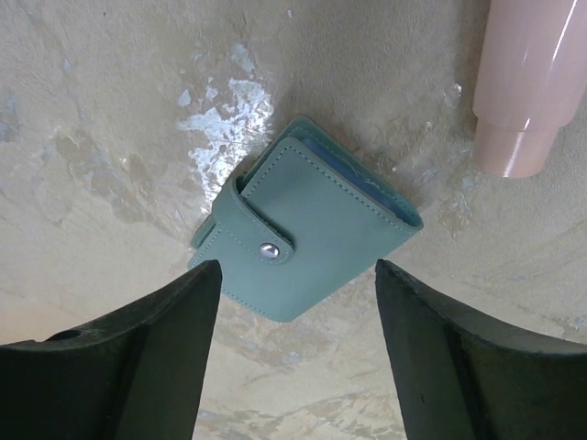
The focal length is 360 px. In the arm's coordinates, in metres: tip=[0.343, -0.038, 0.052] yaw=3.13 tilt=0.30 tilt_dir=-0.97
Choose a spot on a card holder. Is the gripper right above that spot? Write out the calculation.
Card holder: pixel (307, 240)
Spot straight below the gripper: (306, 235)
Offset right in the image ≈ 0.000 m
Offset up in the image ≈ -0.003 m
Image right, in the arm's axes = (cos(yaw), sin(yaw)) = (cos(3.13), sin(3.13)) = (-1.000, 0.012)
Image up, in the arm's axes = (-sin(yaw), cos(yaw)) = (-0.012, -1.000)
Move = offset right × image right + offset up × image up = 0.000 × (-1.000, 0.012) + (-0.003) × (-0.012, -1.000) = (0.000, 0.003) m
New position = tip + move = (0.343, -0.038) + (0.000, 0.003) = (0.343, -0.035) m
Distance to move = √(0.000² + 0.003²) = 0.003 m
Lined up (within 0.02 m)? 0.003 < 0.02, so yes
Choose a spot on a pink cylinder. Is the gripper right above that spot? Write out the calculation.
Pink cylinder: pixel (523, 82)
Spot straight below the gripper: (306, 235)
Offset right in the image ≈ 0.066 m
Offset up in the image ≈ 0.075 m
Image right, in the arm's axes = (cos(yaw), sin(yaw)) = (cos(3.13), sin(3.13)) = (-1.000, 0.012)
Image up, in the arm's axes = (-sin(yaw), cos(yaw)) = (-0.012, -1.000)
Move = offset right × image right + offset up × image up = 0.066 × (-1.000, 0.012) + 0.075 × (-0.012, -1.000) = (-0.067, -0.074) m
New position = tip + move = (0.343, -0.038) + (-0.067, -0.074) = (0.276, -0.112) m
Distance to move = √((-0.067)² + (-0.074)²) = 0.100 m
Lined up (within 0.02 m)? 0.100 ≥ 0.02, so no
